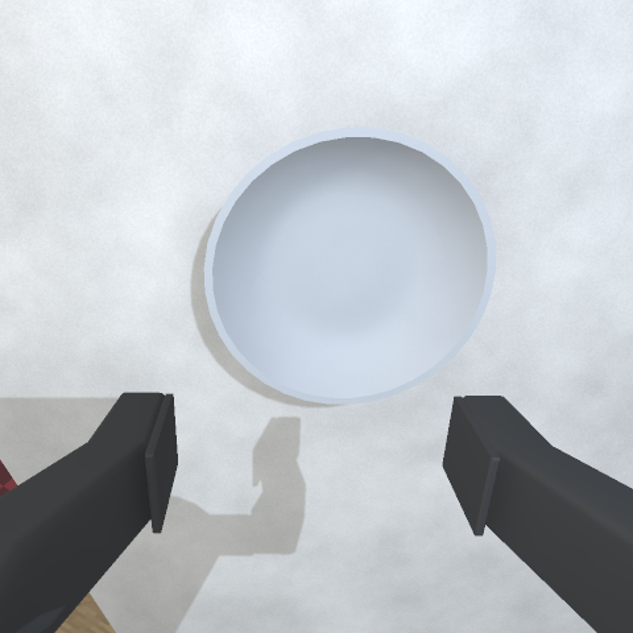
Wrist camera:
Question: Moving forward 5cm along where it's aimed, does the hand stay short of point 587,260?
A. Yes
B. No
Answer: A

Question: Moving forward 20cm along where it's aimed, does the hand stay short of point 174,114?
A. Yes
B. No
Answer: B

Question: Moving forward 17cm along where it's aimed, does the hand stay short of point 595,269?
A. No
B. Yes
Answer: A

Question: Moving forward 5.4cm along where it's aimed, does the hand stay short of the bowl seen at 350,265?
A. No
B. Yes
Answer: B

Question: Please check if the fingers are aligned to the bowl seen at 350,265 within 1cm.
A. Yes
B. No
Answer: B

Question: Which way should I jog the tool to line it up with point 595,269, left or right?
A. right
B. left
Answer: A

